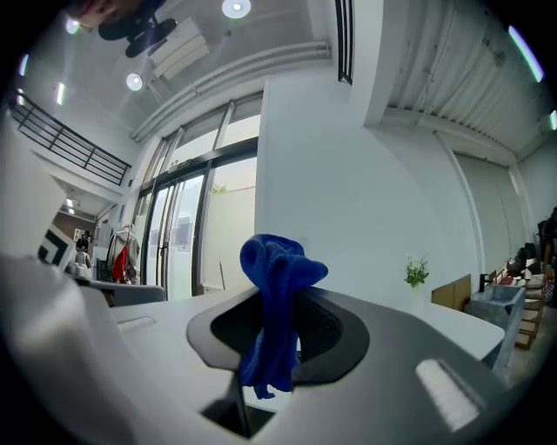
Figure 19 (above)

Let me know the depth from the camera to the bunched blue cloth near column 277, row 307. The bunched blue cloth near column 277, row 307 sits about 8.8 cm away.
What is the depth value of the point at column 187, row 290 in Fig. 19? 141.9 cm.
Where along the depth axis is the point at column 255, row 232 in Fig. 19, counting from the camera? Depth: 105.2 cm.
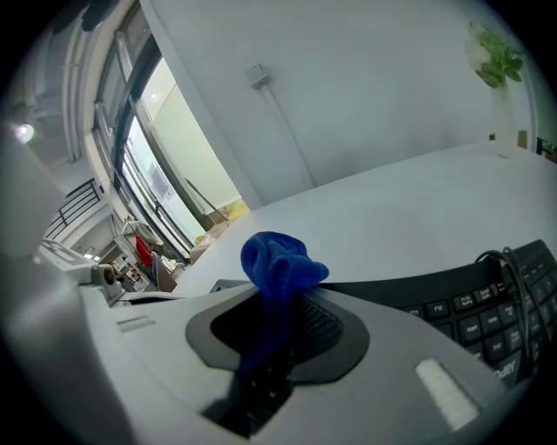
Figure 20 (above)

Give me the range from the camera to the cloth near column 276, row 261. The camera is 9.1 cm from the cloth near column 276, row 261.
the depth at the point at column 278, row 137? Somewhere near 49.2 cm.
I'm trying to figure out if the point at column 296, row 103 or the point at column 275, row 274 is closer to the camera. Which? Pretty sure it's the point at column 275, row 274.
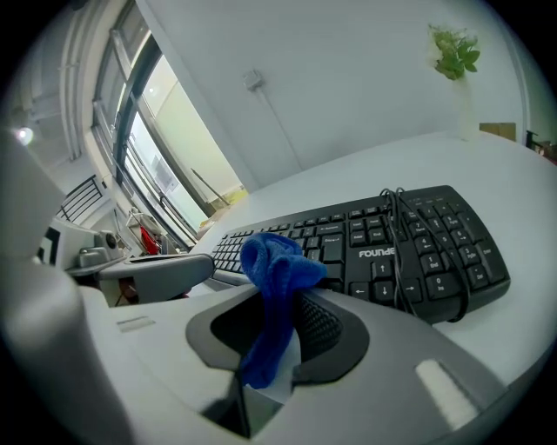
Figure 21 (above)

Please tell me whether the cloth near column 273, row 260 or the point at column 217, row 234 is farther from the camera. The point at column 217, row 234 is farther.
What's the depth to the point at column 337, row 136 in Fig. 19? The camera is 110.0 cm from the point at column 337, row 136 in Fig. 19.
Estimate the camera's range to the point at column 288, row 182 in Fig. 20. 59.7 cm or so.
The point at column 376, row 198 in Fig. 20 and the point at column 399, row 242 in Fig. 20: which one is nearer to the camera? The point at column 399, row 242 in Fig. 20, I think.
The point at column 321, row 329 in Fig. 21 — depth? 6.3 cm, roughly.
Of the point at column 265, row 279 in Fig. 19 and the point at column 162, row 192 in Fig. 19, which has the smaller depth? The point at column 265, row 279 in Fig. 19 is nearer.
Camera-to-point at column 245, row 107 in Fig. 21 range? 52.5 cm, roughly.
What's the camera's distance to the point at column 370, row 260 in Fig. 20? Estimated at 13.0 cm.
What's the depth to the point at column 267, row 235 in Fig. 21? The depth is 11.0 cm.
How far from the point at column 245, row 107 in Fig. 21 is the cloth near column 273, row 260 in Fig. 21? approx 74.8 cm
